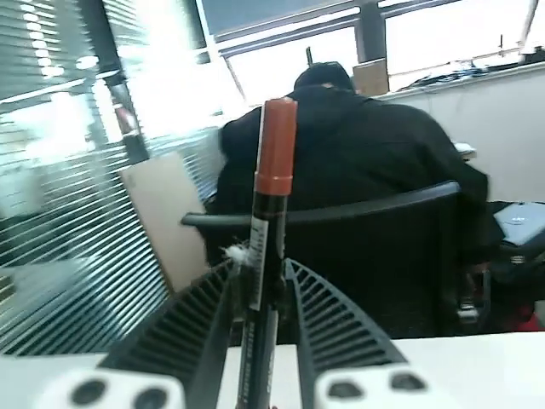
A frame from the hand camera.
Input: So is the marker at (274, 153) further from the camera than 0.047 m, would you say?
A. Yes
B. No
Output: A. Yes
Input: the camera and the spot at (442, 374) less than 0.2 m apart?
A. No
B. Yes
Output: A. No
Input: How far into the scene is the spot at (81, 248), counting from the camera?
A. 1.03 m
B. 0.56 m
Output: A. 1.03 m
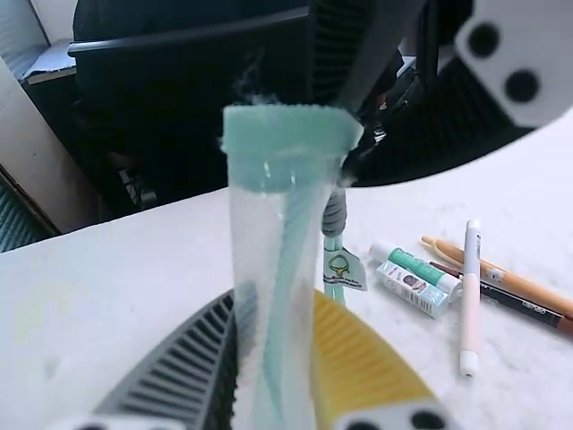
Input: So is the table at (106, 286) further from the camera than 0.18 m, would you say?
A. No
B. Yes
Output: B. Yes
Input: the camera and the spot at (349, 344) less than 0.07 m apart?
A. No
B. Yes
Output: A. No
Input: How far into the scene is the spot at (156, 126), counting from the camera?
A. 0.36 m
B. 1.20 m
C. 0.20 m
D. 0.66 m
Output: D. 0.66 m
